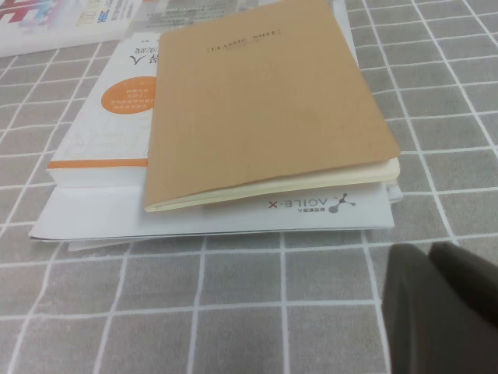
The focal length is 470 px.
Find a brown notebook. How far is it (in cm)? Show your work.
Location: (263, 97)
Edge pixels: (153, 123), (361, 76)
Apparent span = √((361 - 153)² + (123 - 76)²) = 213 px
True span ≈ 13.7 cm
Depth = focal length · true span / apparent span = 470 · 13.7 / 213 = 30.2 cm
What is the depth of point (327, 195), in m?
0.266
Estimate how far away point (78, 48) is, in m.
0.494
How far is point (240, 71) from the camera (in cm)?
33.0
